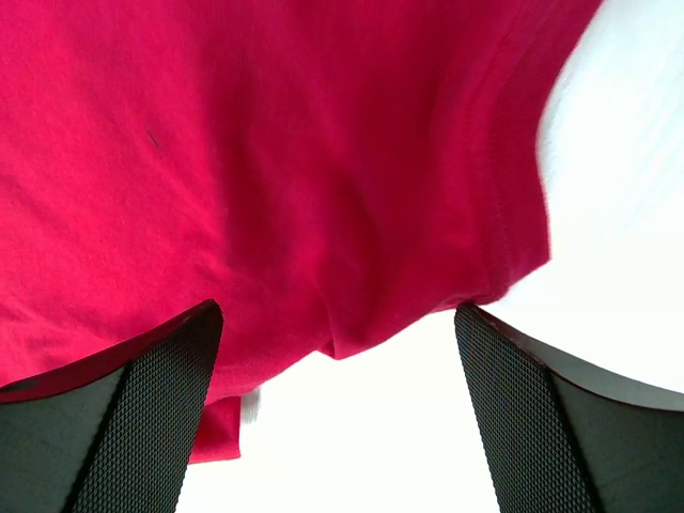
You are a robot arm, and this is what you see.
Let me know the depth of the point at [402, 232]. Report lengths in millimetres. roughly 142 millimetres
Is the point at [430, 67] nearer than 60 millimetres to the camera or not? no
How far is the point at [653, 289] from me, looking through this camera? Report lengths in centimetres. roughly 14.6 centimetres
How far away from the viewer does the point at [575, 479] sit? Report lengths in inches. roughly 2.8 inches
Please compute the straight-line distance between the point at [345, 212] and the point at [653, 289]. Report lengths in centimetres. roughly 11.2 centimetres
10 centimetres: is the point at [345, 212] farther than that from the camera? yes
